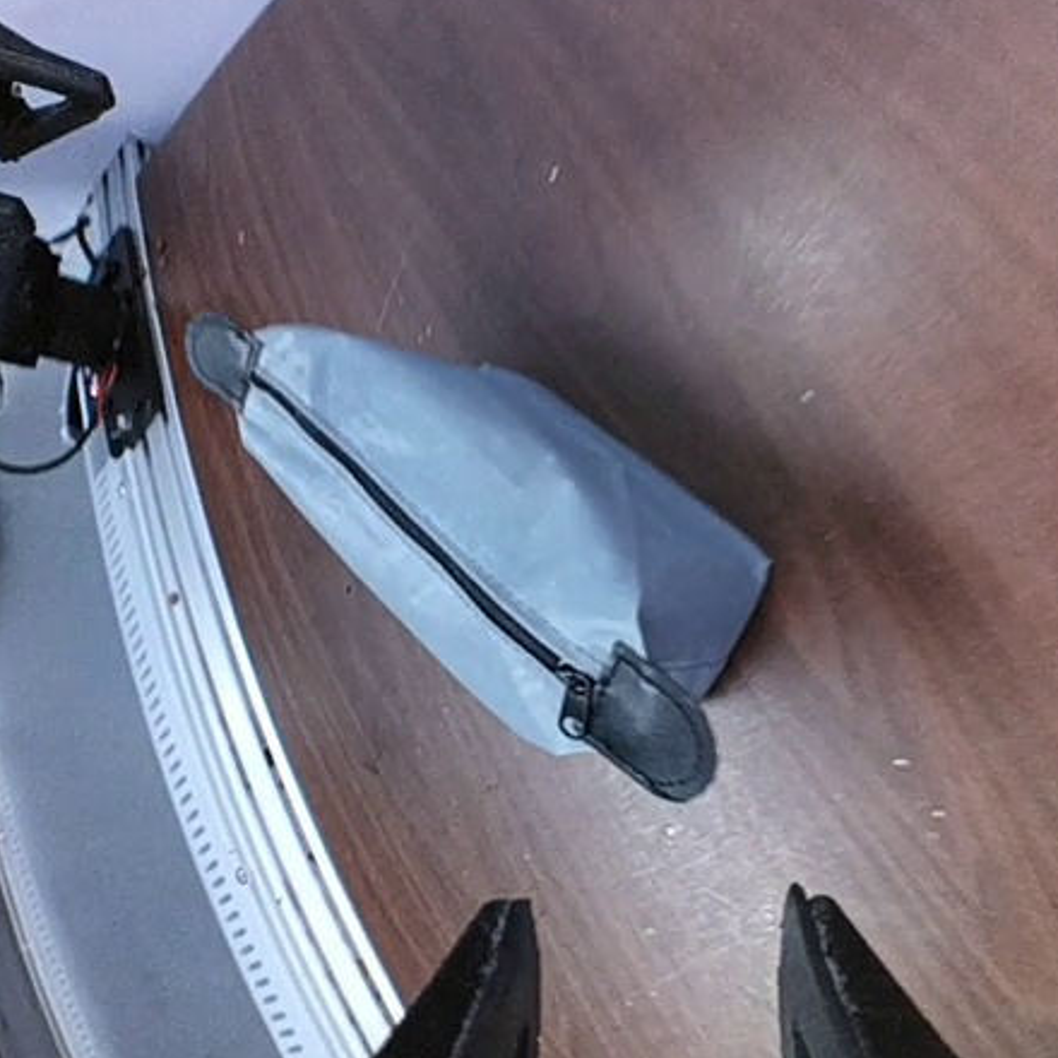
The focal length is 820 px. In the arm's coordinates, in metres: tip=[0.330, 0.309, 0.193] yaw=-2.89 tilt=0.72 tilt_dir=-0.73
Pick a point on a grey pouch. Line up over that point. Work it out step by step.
Grey pouch: pixel (571, 583)
Spot straight below the gripper: (899, 742)
Offset right in the image ≈ -0.064 m
Offset up in the image ≈ 0.052 m
Image right, in the arm's axes = (cos(yaw), sin(yaw)) = (cos(-2.89), sin(-2.89)) = (-0.969, -0.249)
Image up, in the arm's axes = (-sin(yaw), cos(yaw)) = (0.249, -0.969)
Move = offset right × image right + offset up × image up = -0.064 × (-0.969, -0.249) + 0.052 × (0.249, -0.969) = (0.075, -0.034) m
New position = tip + move = (0.330, 0.309) + (0.075, -0.034) = (0.405, 0.275) m
Length of the move = √(0.075² + (-0.034)²) = 0.082 m
Already lined up (within 0.02 m)? 0.082 ≥ 0.02, so no
